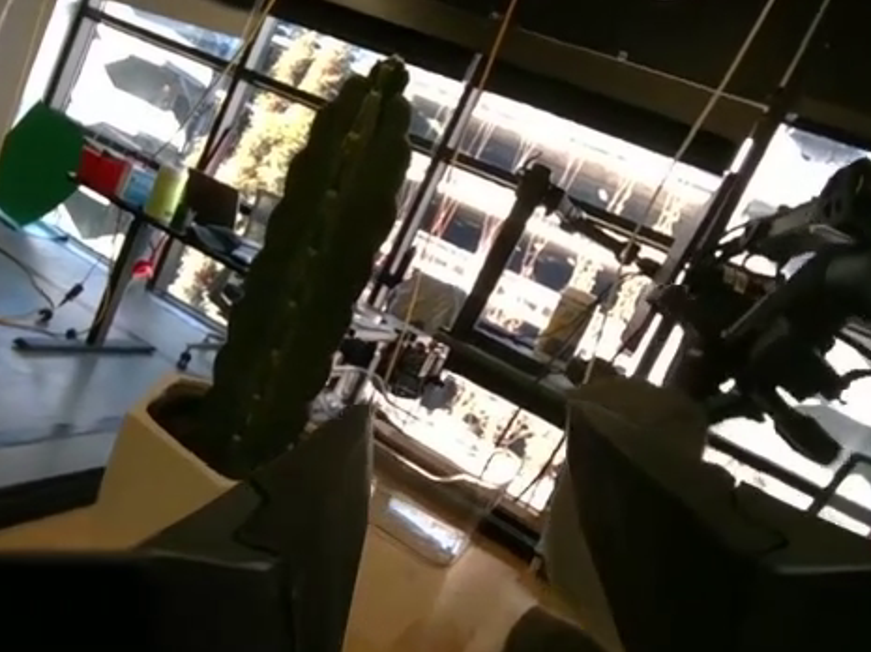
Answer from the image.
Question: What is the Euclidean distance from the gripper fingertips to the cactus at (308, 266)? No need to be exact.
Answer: 24 cm

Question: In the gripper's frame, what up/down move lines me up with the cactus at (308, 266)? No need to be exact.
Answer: 3 cm down

